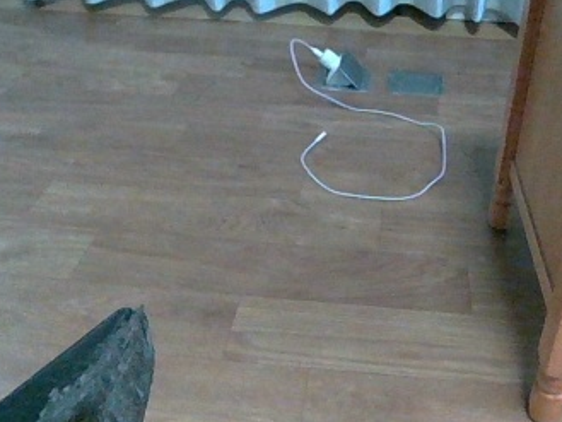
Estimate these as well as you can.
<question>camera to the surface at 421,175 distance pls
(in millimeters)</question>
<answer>approximately 1155 mm</answer>
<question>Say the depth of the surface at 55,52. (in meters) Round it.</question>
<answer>approximately 1.64 m</answer>
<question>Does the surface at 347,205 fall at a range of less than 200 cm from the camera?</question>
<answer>yes</answer>
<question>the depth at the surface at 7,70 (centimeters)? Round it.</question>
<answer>approximately 154 cm</answer>
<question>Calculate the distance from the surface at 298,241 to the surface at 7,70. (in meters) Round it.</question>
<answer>approximately 0.89 m</answer>
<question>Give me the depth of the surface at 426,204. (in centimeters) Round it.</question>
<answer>approximately 108 cm</answer>
